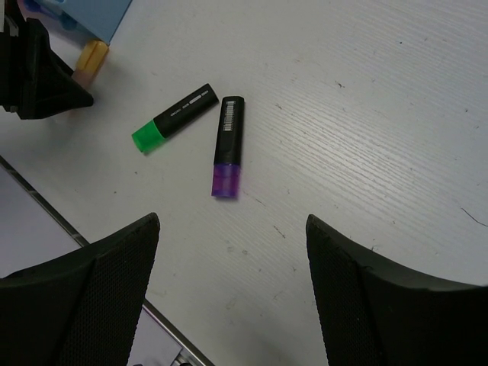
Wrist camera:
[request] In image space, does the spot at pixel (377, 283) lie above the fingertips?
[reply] no
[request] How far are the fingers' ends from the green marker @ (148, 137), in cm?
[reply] 21.7
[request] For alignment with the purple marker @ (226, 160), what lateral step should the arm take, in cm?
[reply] left 1.2
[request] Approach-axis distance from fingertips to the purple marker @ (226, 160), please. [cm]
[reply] 12.6
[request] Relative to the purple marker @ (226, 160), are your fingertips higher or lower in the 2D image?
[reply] lower
